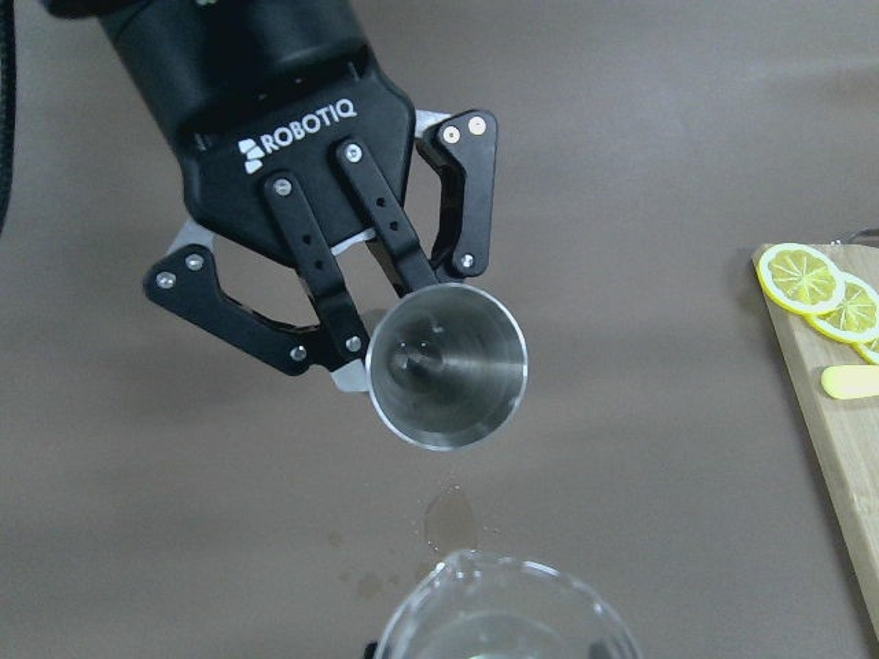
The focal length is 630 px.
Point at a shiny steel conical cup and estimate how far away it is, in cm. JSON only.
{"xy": [447, 357], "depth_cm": 21.4}
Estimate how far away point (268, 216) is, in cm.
20.8
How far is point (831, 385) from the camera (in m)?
0.40
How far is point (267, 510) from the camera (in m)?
0.35
